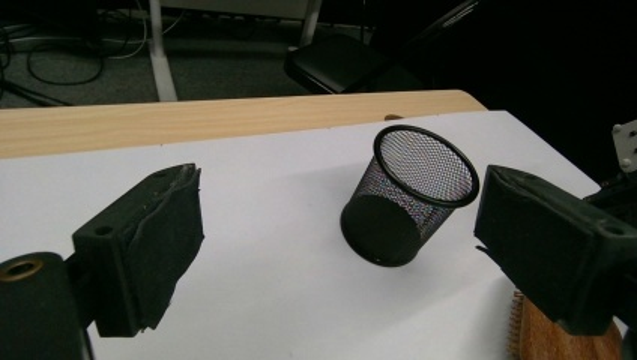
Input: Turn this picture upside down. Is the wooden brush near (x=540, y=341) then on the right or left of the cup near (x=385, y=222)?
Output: left
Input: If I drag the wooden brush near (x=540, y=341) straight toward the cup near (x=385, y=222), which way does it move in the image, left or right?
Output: left
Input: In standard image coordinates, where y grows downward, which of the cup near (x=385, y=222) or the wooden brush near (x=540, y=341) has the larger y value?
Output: the wooden brush
